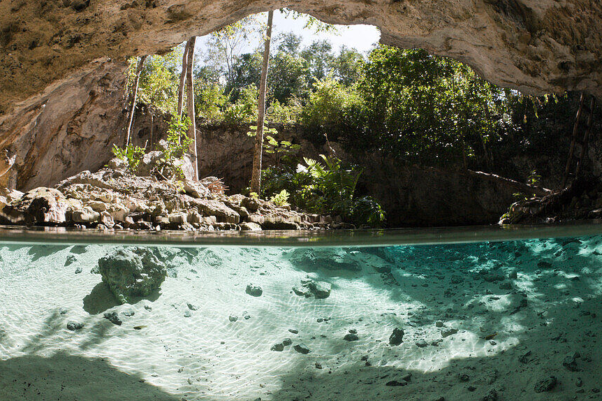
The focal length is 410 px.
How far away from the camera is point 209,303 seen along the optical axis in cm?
693

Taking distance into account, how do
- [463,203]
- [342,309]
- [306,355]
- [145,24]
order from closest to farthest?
[145,24], [306,355], [342,309], [463,203]

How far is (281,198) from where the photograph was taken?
10.7 m

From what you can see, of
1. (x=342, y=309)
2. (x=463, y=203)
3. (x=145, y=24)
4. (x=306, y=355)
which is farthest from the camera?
(x=463, y=203)

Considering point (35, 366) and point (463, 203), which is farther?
point (463, 203)

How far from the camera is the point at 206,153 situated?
15.9 m

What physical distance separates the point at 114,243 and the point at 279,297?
3561mm

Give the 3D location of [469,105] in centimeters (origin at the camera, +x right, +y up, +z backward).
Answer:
(483, 270, -1158)

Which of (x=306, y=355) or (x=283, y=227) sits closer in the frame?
(x=306, y=355)

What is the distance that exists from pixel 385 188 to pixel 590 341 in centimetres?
920

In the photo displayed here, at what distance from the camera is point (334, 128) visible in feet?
51.7

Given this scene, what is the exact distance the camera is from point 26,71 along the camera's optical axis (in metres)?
4.67

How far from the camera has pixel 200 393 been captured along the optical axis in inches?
189

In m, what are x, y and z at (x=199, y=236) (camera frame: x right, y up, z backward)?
(-1.26, -0.45, -5.16)

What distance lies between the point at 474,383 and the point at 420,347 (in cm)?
126

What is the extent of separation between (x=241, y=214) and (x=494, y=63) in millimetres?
5280

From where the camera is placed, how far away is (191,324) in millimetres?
6328

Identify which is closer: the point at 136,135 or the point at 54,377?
the point at 54,377

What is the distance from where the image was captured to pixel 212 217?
7.75m

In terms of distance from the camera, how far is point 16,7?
13.6ft

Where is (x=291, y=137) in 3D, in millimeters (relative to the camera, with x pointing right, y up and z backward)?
(-354, 2441, -16046)

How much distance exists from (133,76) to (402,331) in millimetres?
11420

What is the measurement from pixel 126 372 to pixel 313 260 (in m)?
3.34
